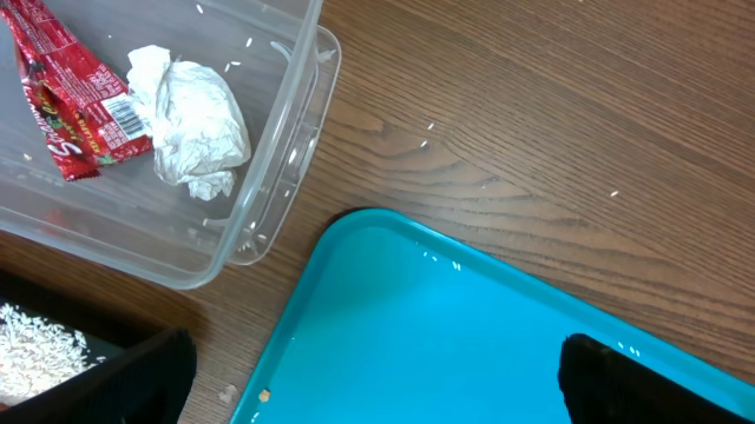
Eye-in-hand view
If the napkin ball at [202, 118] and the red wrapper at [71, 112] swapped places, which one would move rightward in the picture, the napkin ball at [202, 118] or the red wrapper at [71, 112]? the red wrapper
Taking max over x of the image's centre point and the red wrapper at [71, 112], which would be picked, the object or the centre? the centre
